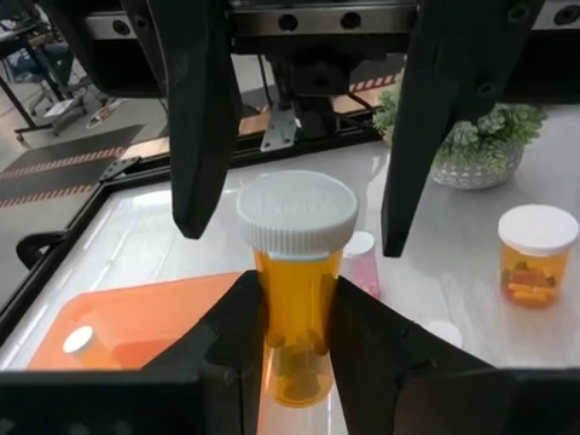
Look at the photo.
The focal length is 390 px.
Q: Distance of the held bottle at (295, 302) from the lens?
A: It's roughly 89 mm from the lens.
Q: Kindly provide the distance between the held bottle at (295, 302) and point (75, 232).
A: Close to 560 mm.
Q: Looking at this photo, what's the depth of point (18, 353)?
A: It's about 401 mm away.
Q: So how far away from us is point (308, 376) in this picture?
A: 99 mm from the camera.
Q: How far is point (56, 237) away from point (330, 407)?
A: The distance is about 451 mm.
